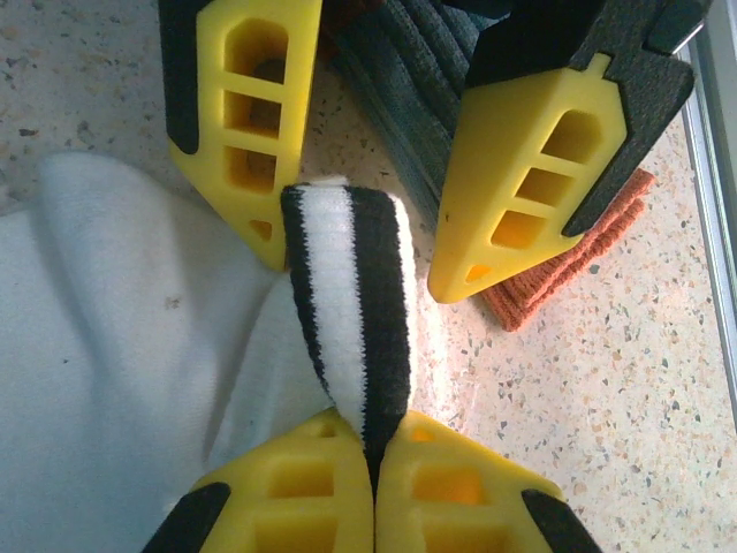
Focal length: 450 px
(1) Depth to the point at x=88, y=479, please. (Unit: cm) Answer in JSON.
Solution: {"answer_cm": 10.4}
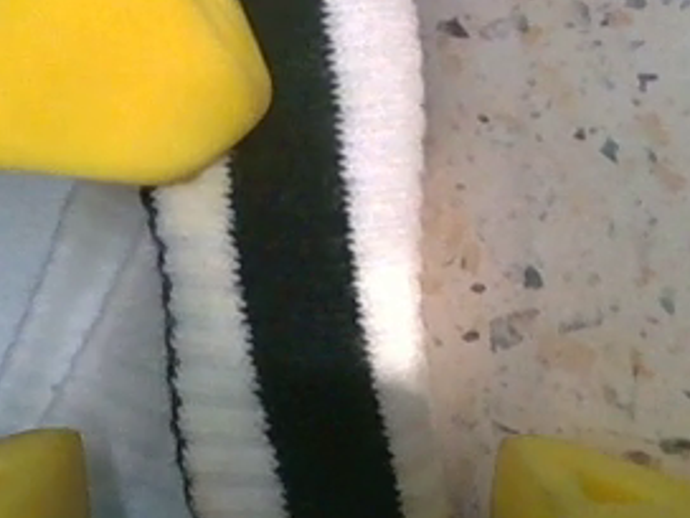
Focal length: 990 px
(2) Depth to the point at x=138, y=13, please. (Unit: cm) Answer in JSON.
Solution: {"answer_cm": 7.3}
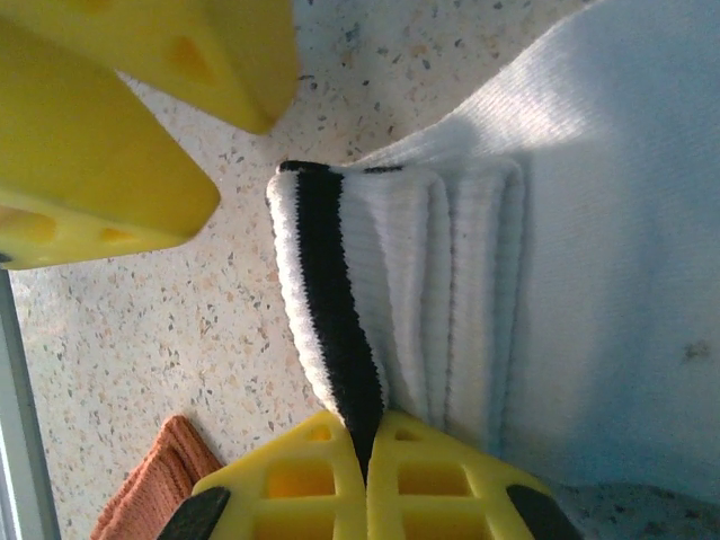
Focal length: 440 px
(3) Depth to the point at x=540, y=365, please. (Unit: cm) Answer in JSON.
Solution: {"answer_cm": 8.2}
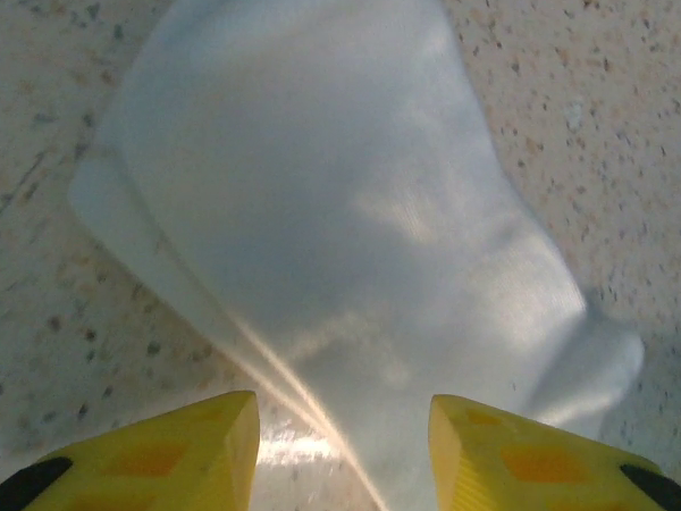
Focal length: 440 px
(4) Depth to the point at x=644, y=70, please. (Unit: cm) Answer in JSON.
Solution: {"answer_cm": 14.1}
